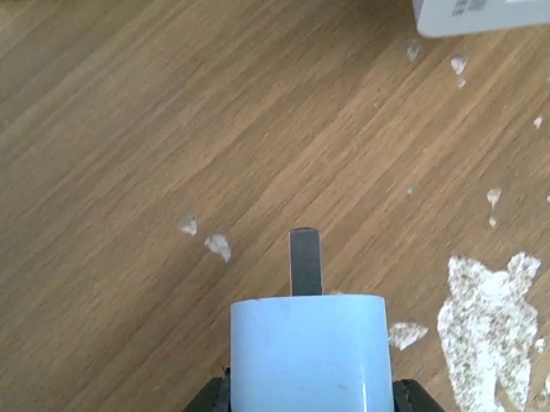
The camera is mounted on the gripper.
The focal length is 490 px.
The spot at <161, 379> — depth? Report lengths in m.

Roughly 0.134 meters.

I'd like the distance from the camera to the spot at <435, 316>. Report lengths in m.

Roughly 0.130 meters from the viewpoint.

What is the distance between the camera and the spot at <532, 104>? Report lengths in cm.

It's 14.3 centimeters away.

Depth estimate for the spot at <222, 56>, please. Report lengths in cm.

Looks like 15.7 centimeters.

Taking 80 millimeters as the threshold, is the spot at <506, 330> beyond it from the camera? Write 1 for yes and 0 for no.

1

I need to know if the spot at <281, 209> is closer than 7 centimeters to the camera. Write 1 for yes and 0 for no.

0

